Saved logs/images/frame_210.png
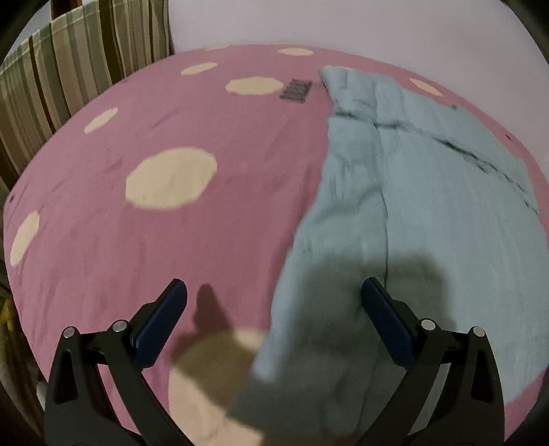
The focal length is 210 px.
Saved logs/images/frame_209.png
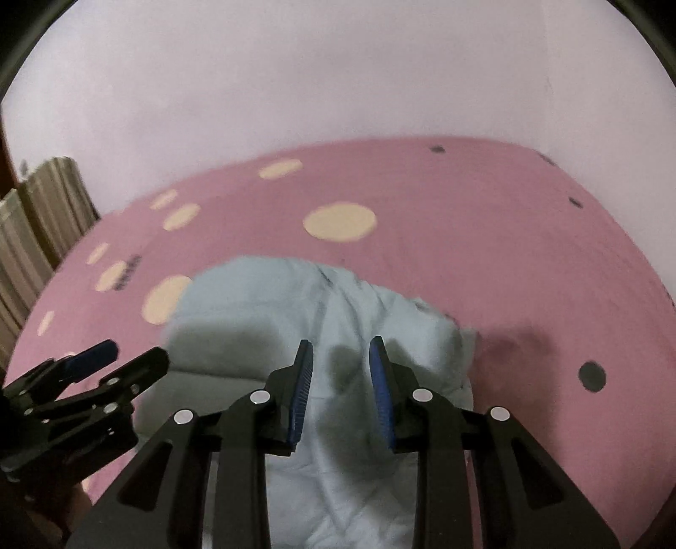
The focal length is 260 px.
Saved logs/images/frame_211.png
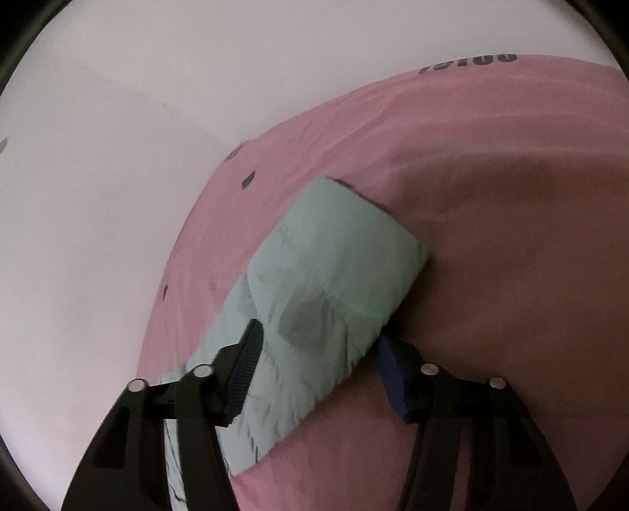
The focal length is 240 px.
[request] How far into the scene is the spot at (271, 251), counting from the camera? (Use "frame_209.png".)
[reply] Around 33.9 cm.
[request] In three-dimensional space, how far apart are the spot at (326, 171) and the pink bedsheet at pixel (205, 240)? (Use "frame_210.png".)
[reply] Around 11.3 cm.
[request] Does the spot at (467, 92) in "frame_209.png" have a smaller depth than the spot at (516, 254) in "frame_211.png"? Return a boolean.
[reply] False
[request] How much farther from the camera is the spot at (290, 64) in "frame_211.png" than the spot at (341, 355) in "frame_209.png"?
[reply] 12.7 cm.
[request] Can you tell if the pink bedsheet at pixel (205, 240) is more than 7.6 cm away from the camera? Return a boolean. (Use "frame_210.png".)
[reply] True
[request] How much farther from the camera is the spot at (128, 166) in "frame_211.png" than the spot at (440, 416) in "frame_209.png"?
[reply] 41.6 cm.
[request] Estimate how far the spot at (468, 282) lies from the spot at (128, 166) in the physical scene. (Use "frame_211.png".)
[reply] Around 77.0 cm.
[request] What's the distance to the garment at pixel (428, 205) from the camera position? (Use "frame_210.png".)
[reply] Around 15.1 cm.
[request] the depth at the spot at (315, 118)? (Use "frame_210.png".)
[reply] Around 26.8 cm.
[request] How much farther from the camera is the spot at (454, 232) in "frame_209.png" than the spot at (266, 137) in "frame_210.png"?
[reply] 7.3 cm.
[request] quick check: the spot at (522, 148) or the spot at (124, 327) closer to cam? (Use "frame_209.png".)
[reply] The spot at (124, 327).
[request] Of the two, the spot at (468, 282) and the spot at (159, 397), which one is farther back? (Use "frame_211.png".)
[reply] The spot at (468, 282).
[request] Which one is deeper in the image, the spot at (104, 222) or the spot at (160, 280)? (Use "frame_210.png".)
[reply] The spot at (104, 222).
